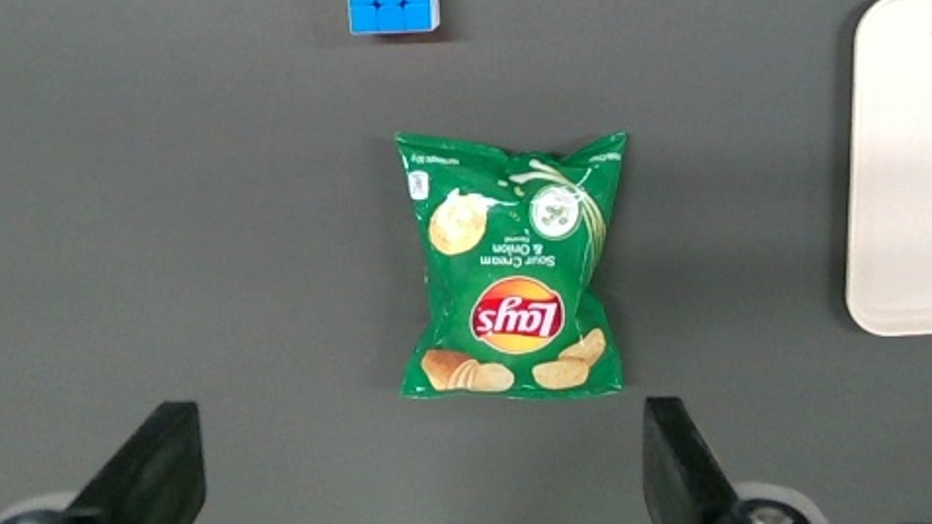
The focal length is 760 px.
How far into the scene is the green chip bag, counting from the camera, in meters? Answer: 0.531 m
